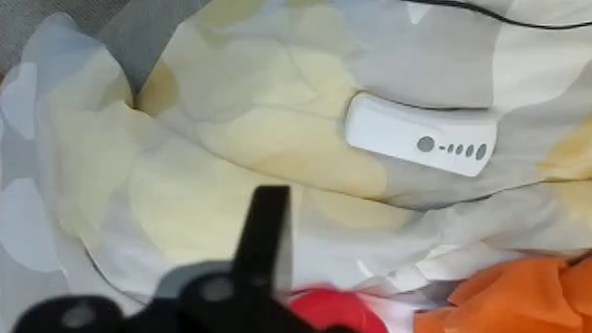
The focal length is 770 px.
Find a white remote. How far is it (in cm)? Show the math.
Location: (434, 139)
Endpoints: (343, 124), (493, 145)
Apparent span = sqrt((493 - 343)^2 + (145 - 124)^2) = 151 px
Real span ≈ 13.2 cm
Depth = focal length * real span / apparent span = 770 * 13.2 / 151 = 67.3 cm
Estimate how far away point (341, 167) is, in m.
0.685
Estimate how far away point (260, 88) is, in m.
0.659
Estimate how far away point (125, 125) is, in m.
0.704
